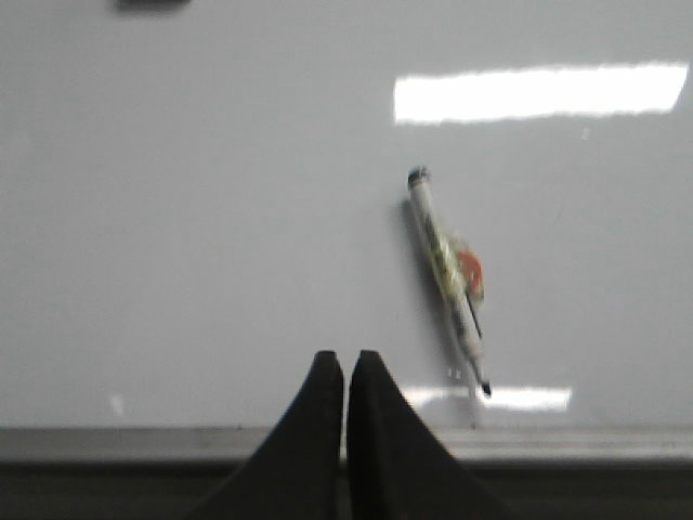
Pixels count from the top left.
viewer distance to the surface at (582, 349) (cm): 32.7
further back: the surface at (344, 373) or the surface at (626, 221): surface at (626, 221)
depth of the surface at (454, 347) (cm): 32.8
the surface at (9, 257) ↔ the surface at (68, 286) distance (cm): 4.6
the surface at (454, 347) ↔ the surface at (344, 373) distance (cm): 24.0
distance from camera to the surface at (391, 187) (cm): 36.3
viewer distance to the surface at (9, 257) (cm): 34.8
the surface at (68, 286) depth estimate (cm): 34.2
